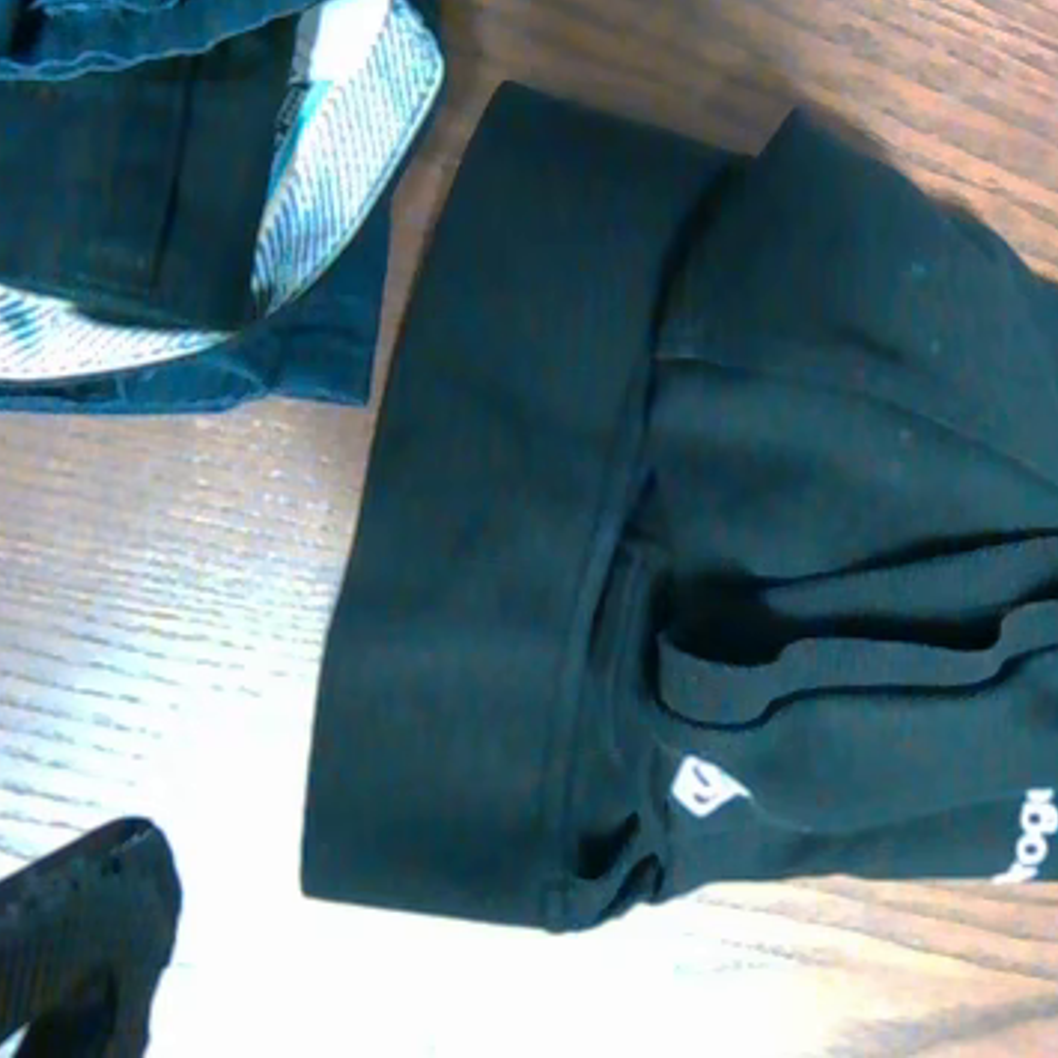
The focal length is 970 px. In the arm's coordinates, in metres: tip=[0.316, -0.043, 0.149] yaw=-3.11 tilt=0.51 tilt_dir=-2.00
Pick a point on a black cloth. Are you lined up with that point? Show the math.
Black cloth: pixel (880, 567)
Where the gripper would land: (481, 651)
Offset right in the image: about 0.111 m
Offset up in the image: about 0.022 m
Image right, in the arm's axes = (cos(yaw), sin(yaw)) = (cos(-3.11), sin(-3.11)) = (-1.000, -0.032)
Image up, in the arm's axes = (-sin(yaw), cos(yaw)) = (0.032, -1.000)
Move = offset right * image right + offset up * image up = 0.111 * (-1.000, -0.032) + 0.022 * (0.032, -1.000) = (-0.110, -0.026) m
New position = tip + move = (0.316, -0.043) + (-0.110, -0.026) = (0.206, -0.069) m
Distance to move = sqrt((-0.110)^2 + (-0.026)^2) = 0.113 m
Lined up (within 0.02 m)? 0.113 >= 0.02, so no
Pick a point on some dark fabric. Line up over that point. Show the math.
Dark fabric: pixel (13, 43)
Where the gripper would land: (481, 651)
Offset right in the image: about -0.087 m
Offset up in the image: about 0.117 m
Image right, in the arm's axes = (cos(yaw), sin(yaw)) = (cos(-3.11), sin(-3.11)) = (-1.000, -0.032)
Image up, in the arm's axes = (-sin(yaw), cos(yaw)) = (0.032, -1.000)
Move = offset right * image right + offset up * image up = -0.087 * (-1.000, -0.032) + 0.117 * (0.032, -1.000) = (0.091, -0.114) m
New position = tip + move = (0.316, -0.043) + (0.091, -0.114) = (0.407, -0.157) m
Distance to move = sqrt(0.091^2 + (-0.114)^2) = 0.146 m
Already lined up (within 0.02 m)? 0.146 >= 0.02, so no
